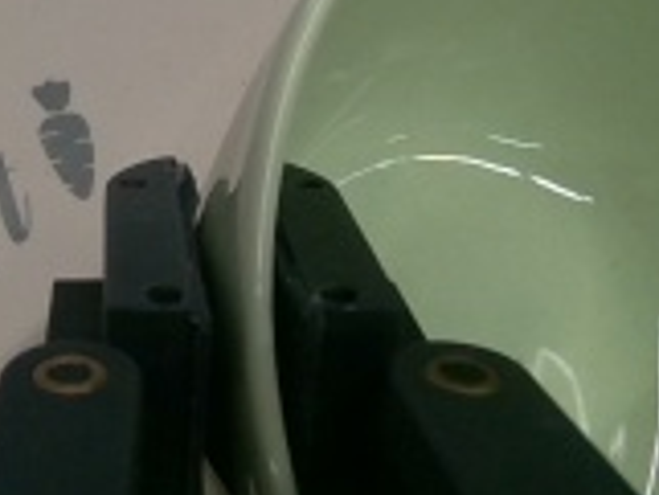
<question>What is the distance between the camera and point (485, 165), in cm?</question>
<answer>15.5cm</answer>
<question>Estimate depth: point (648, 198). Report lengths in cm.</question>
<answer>14.6cm</answer>
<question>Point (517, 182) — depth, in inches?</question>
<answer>6.1in</answer>
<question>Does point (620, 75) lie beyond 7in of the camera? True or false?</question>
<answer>False</answer>
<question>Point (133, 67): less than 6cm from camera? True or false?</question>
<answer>False</answer>
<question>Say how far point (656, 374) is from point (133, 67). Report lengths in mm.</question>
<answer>96mm</answer>
